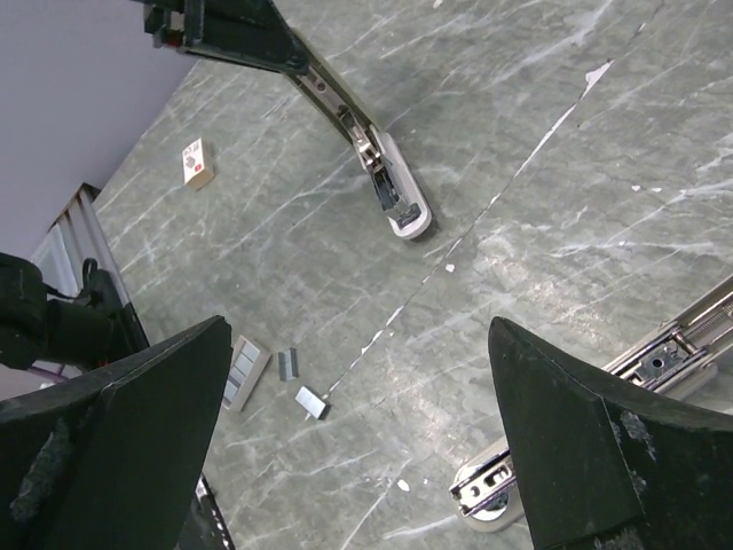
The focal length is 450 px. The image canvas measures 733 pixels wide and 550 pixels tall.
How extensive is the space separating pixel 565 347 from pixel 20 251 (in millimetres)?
762

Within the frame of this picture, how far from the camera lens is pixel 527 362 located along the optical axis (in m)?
0.112

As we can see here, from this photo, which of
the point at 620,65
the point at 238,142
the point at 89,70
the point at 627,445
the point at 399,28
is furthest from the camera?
the point at 89,70

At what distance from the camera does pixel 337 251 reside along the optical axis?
368 mm

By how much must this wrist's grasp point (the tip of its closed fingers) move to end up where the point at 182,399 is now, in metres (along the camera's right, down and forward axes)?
(-0.043, 0.013, -0.037)

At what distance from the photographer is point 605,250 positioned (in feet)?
0.858

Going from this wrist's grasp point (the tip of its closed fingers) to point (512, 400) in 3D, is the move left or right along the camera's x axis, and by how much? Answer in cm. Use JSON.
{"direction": "right", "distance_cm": 4.3}

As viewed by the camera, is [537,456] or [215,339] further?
[215,339]

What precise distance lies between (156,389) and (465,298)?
0.225 metres

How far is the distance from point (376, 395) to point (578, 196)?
0.184 m

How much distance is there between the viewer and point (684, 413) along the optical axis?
0.073 m

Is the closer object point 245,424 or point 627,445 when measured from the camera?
point 627,445

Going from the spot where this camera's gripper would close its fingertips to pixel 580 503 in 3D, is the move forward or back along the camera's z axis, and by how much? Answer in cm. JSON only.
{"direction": "back", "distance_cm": 6.6}

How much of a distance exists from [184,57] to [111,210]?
241 millimetres

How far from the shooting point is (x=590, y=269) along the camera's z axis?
0.860ft

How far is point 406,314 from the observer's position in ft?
1.036

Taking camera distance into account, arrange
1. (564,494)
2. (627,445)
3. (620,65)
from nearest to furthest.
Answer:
(627,445), (564,494), (620,65)

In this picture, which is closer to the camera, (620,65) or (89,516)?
(89,516)

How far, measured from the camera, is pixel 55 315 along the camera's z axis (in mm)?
430

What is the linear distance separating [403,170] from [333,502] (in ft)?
0.784

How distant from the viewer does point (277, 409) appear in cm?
34.6

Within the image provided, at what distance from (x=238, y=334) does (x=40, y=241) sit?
1.593 feet

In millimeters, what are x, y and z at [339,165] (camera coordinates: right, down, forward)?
(-31, -94, 399)

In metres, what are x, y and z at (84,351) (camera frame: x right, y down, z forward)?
(-0.292, 0.079, 0.448)

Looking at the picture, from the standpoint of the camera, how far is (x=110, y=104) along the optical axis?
0.621 metres

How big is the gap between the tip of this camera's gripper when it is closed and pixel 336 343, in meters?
0.194

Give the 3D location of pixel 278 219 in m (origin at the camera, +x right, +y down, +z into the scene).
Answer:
(-0.089, -0.049, 0.418)
